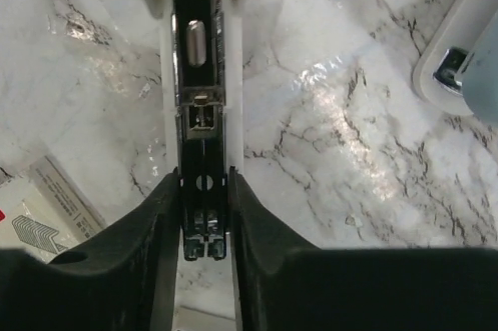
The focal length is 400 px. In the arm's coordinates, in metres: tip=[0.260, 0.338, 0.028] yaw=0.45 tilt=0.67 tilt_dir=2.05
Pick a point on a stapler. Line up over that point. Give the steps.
Stapler: pixel (198, 79)
Spot straight below the gripper: (205, 182)
Error right in the picture ≈ -0.001 m
Error up in the picture ≈ 0.040 m
Picture right, in the arm's axes = (cos(yaw), sin(yaw)) = (cos(0.45), sin(0.45)) = (0.900, 0.435)
Picture up, in the arm's axes = (-sin(yaw), cos(yaw)) = (-0.435, 0.900)
Move = error right × picture right + error up × picture up = -0.001 × (0.900, 0.435) + 0.040 × (-0.435, 0.900) = (-0.018, 0.036) m
Goal = tip + move = (0.260, 0.338) + (-0.018, 0.036) = (0.242, 0.374) m
Length of the move = √((-0.018)² + 0.036²) = 0.040 m
Lined up already (within 0.02 m)? 0.040 ≥ 0.02, so no
